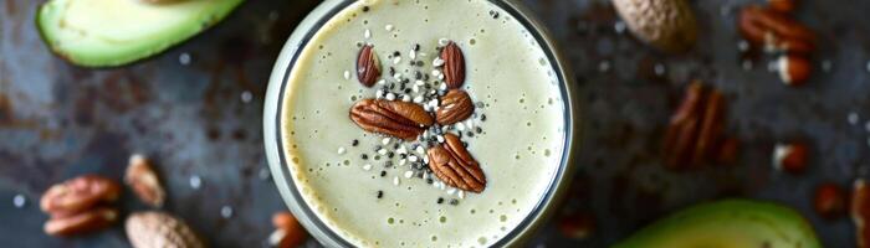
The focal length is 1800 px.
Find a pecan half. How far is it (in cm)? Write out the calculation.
Pixel: (695, 128)
Opposite edges: (679, 168), (710, 89)
Apparent size = √((710 - 679)² + (168 - 89)²) = 85 px
True size ≈ 3.0 cm
Depth = focal length × true size / apparent size = 1800 × 3.0 / 85 = 63.5 cm
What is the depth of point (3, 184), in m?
0.644
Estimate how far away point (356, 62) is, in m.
0.559
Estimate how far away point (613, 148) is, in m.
0.644
